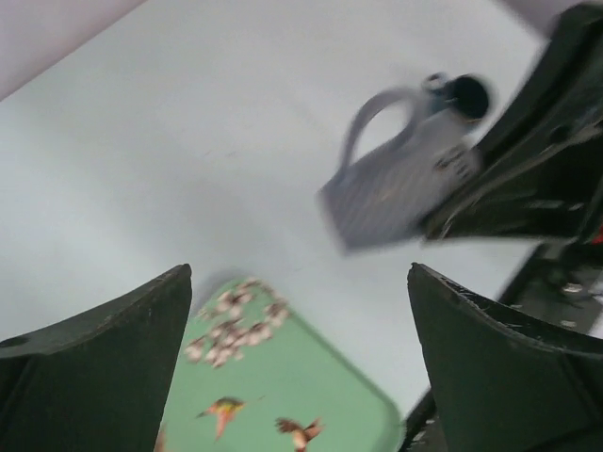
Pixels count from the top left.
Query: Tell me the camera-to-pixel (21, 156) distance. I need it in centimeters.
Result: 48.6 cm
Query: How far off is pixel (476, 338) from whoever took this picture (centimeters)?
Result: 9.1 cm
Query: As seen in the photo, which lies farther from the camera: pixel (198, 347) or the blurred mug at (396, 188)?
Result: pixel (198, 347)
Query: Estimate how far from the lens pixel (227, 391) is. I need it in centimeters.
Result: 46.5 cm
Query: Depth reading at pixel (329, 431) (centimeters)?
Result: 47.2 cm
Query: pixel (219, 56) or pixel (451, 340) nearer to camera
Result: pixel (451, 340)
